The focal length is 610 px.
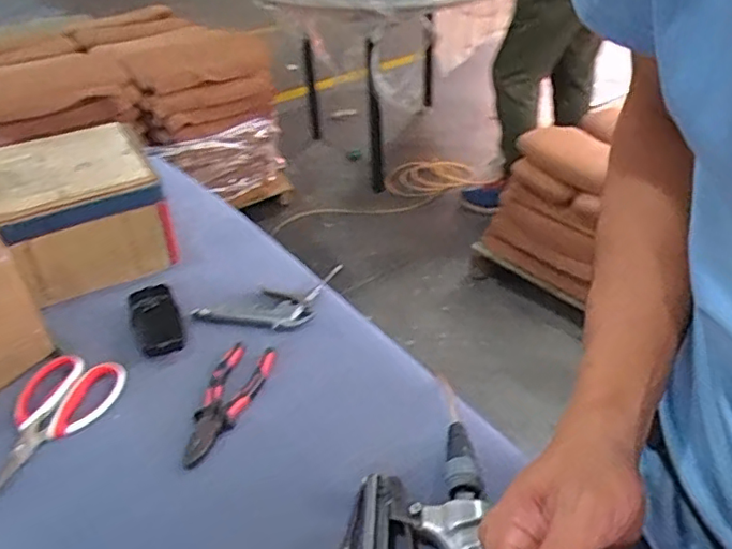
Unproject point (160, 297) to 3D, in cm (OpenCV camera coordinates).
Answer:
(-24.9, 2.8, 72.4)

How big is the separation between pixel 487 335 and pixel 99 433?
133.6 cm

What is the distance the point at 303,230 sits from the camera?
2250mm

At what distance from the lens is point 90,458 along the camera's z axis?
0.549 metres

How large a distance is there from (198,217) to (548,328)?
3.844 ft

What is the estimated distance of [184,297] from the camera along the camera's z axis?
0.729m

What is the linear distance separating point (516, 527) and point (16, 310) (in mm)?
547

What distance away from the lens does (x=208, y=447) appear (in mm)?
557

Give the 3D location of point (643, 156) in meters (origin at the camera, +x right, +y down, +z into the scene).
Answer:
(0.167, -0.072, 0.377)

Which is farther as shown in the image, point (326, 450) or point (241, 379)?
point (241, 379)

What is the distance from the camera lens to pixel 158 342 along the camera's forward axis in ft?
2.148

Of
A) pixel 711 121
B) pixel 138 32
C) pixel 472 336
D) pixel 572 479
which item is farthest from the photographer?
pixel 138 32

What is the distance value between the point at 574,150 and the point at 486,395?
2.397ft

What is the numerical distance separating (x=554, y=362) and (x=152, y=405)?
126.9 cm

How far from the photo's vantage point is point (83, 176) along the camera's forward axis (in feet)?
2.456

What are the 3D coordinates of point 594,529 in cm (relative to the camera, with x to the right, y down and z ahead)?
(10.3, 11.6, 28.2)

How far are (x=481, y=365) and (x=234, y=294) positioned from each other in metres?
1.077

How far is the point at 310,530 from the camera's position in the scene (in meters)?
0.497

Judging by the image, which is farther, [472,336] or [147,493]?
[472,336]

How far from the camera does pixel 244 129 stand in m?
2.073

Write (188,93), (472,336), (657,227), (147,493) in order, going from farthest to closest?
(188,93)
(472,336)
(147,493)
(657,227)

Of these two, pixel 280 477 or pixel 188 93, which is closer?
pixel 280 477

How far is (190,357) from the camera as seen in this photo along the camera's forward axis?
659mm
